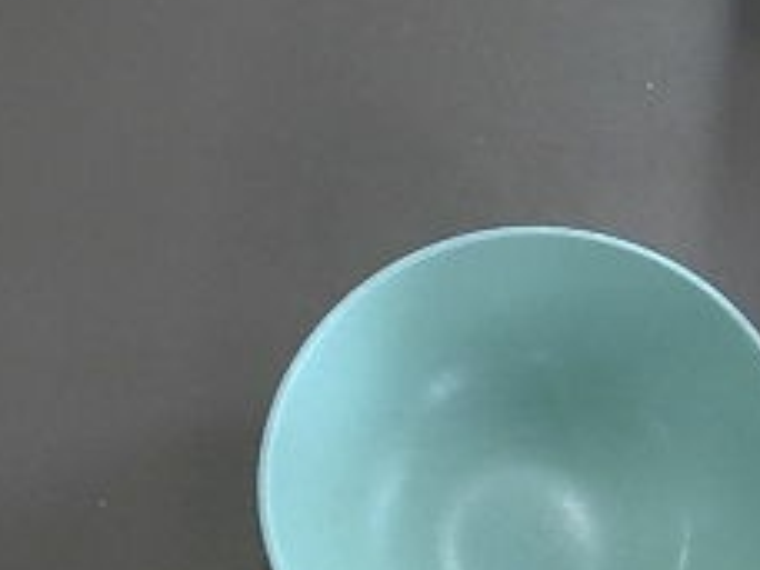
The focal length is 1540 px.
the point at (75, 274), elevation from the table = 0.0 in
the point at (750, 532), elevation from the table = 1.6 in
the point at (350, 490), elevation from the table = 1.2 in
